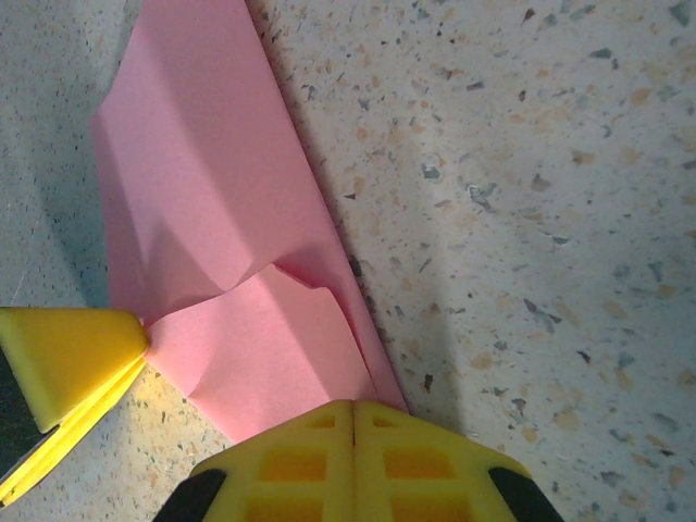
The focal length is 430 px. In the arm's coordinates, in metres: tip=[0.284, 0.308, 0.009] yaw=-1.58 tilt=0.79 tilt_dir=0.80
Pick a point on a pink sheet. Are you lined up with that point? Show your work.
Pink sheet: at (211, 196)
Where the gripper would land if lowered straight down: (363, 420)
Error right in the image ≈ -0.046 m
Error up in the image ≈ 0.056 m
Image right, in the arm's axes = (cos(yaw), sin(yaw)) = (cos(-1.58), sin(-1.58)) = (-0.009, -1.000)
Image up, in the arm's axes = (-sin(yaw), cos(yaw)) = (1.000, -0.009)
Move = error right · image right + error up · image up = -0.046 · (-0.009, -1.000) + 0.056 · (1.000, -0.009) = (0.056, 0.045) m
New position = tip + move = (0.284, 0.308) + (0.056, 0.045) = (0.340, 0.353) m
Length of the move = √(0.056² + 0.045²) = 0.072 m
Lined up (within 0.02 m)? 0.072 ≥ 0.02, so no
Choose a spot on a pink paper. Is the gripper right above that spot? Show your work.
Pink paper: at (300, 363)
Where the gripper would land if lowered straight down: (363, 420)
Error right in the image ≈ -0.013 m
Error up in the image ≈ 0.013 m
Image right, in the arm's axes = (cos(yaw), sin(yaw)) = (cos(-1.58), sin(-1.58)) = (-0.009, -1.000)
Image up, in the arm's axes = (-sin(yaw), cos(yaw)) = (1.000, -0.009)
Move = error right · image right + error up · image up = -0.013 · (-0.009, -1.000) + 0.013 · (1.000, -0.009) = (0.013, 0.013) m
New position = tip + move = (0.284, 0.308) + (0.013, 0.013) = (0.297, 0.321) m
Length of the move = √(0.013² + 0.013²) = 0.018 m
Lined up (within 0.02 m)? 0.018 < 0.02, so yes
